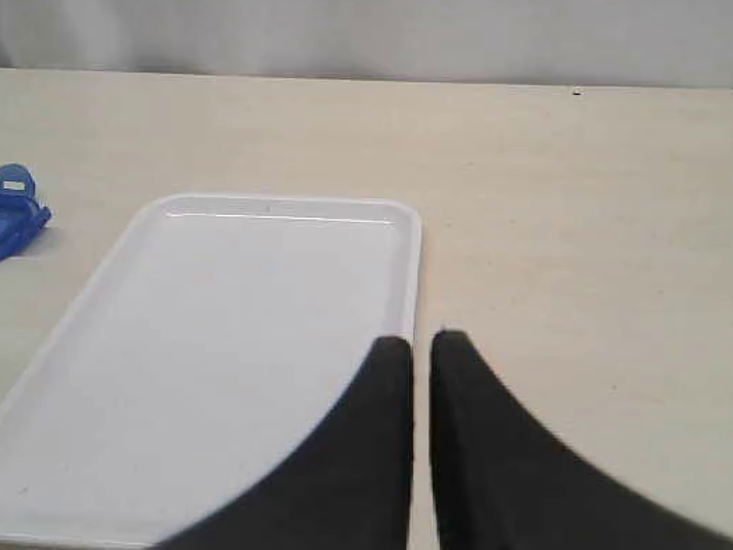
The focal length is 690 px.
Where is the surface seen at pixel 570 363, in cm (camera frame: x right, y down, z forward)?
(11.4, 4.9, 38.5)

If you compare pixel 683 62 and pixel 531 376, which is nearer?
pixel 531 376

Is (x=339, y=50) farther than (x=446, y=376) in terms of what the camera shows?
Yes

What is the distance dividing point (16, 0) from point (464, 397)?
2.604 ft

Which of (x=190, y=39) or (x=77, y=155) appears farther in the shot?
(x=190, y=39)

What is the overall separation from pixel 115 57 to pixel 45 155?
20.1 centimetres

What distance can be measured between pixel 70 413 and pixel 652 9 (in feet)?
1.905

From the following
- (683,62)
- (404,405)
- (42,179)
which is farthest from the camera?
(683,62)

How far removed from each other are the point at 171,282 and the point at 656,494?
0.997ft

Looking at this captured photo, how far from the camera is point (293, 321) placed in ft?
1.366

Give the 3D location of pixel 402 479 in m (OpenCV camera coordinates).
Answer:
(0.004, 0.022, 0.075)

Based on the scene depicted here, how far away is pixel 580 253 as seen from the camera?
1.523 feet

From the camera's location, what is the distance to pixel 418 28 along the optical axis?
66.5 centimetres

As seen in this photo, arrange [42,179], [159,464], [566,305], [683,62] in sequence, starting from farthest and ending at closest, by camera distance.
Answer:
[683,62], [42,179], [566,305], [159,464]

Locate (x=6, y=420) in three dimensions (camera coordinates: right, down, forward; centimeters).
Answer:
(-17.8, 7.2, 35.9)

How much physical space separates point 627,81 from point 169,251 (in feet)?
1.564

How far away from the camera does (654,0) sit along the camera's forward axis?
61.3 cm

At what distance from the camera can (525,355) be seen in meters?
0.391

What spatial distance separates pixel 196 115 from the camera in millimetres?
655

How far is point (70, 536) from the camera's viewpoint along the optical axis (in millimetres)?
309

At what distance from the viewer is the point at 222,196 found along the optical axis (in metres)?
0.506

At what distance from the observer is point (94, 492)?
1.094ft

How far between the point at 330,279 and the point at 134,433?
14.8 centimetres
